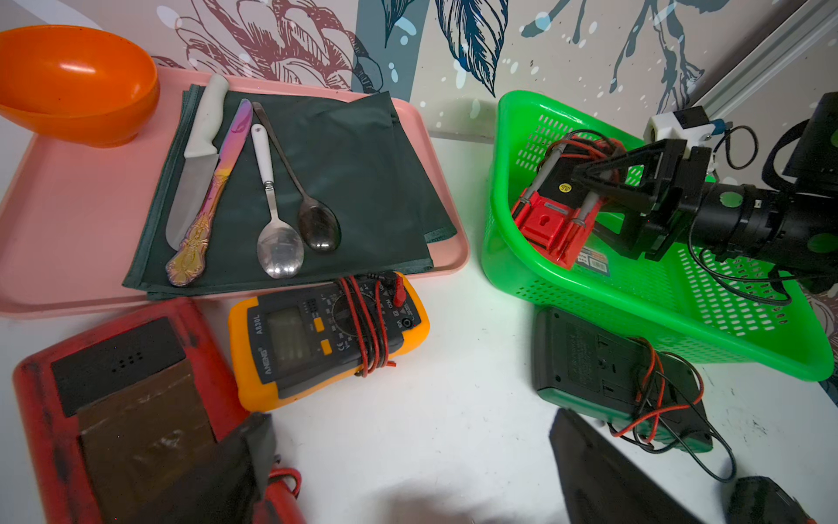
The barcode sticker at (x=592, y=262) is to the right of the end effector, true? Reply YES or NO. YES
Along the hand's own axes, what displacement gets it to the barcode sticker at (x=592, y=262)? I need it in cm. 23.3 cm to the right, 9.2 cm down, 27.6 cm forward
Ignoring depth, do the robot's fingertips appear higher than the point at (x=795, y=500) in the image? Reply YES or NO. YES
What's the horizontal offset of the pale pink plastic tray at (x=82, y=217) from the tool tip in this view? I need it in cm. 26.8 cm to the left
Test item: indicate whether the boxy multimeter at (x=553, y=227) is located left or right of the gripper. right
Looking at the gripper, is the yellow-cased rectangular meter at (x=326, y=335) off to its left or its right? left
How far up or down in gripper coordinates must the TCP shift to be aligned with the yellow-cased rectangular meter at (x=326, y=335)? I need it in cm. 5.2 cm down
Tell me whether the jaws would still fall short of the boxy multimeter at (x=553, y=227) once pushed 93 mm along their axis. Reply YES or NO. YES
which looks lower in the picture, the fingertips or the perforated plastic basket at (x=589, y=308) the fingertips
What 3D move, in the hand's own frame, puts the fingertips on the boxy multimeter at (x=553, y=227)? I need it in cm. 14.3 cm to the right, 2.3 cm down, 21.8 cm forward
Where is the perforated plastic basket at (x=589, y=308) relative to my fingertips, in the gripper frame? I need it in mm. 174 mm to the right, 86 mm down, 175 mm forward
